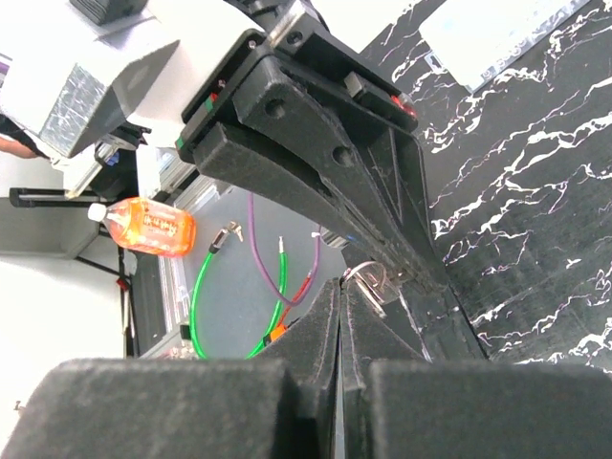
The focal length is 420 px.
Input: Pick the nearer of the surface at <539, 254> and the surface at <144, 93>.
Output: surface at <144, 93>
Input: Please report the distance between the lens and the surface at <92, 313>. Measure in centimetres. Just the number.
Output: 249.4
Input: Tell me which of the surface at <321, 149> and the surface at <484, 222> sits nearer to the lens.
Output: surface at <321, 149>
